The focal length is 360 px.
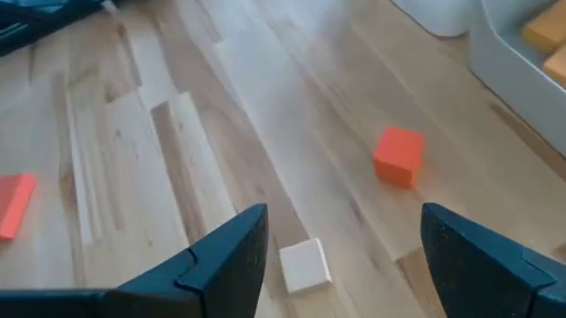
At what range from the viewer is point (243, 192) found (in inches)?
11.78

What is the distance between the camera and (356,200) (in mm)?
268

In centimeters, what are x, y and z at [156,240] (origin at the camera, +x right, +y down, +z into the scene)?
(-10.2, 6.7, 29.9)

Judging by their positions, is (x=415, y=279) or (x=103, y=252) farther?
(x=103, y=252)

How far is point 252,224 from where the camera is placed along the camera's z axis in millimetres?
89

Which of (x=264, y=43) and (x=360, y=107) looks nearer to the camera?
(x=360, y=107)

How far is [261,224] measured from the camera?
0.09 m

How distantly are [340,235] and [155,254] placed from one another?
14.9cm

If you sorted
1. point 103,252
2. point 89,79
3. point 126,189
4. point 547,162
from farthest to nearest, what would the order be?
point 89,79 → point 126,189 → point 103,252 → point 547,162

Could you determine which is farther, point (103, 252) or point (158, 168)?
point (158, 168)

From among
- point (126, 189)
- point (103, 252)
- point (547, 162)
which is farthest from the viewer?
point (126, 189)

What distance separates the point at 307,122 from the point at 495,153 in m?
0.15

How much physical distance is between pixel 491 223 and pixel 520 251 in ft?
0.62

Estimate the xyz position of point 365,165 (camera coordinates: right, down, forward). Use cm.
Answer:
(6.7, 0.5, 28.0)

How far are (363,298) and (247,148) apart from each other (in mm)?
160

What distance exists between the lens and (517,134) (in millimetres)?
257

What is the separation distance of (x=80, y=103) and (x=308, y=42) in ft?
0.86

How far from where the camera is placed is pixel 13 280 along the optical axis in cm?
31.8

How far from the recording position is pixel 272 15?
1.320ft

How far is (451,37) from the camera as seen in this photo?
32.0cm

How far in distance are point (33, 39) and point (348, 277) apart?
0.51 m

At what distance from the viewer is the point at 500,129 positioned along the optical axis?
0.862 ft

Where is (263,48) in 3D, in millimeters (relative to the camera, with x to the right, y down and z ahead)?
(-19, -117, 379)
